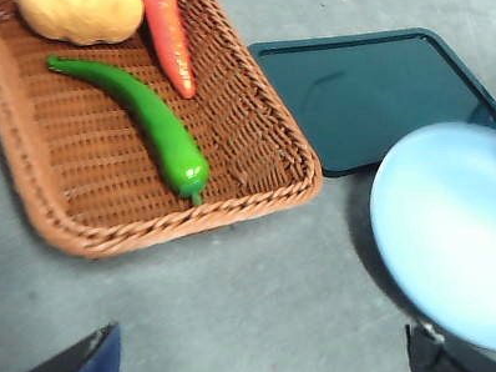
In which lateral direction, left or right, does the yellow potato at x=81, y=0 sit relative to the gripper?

left

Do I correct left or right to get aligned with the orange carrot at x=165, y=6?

left

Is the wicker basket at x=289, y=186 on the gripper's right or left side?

right

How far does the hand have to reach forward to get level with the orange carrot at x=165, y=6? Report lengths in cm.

37.0

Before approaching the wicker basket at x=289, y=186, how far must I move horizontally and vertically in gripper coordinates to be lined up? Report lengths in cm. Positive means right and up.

(1.5, -3.6)

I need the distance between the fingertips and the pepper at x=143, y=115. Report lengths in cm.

30.8

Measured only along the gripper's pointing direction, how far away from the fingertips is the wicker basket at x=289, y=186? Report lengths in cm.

24.8

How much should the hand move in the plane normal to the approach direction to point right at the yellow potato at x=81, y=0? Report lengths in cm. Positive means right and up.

(-13.7, 8.0)

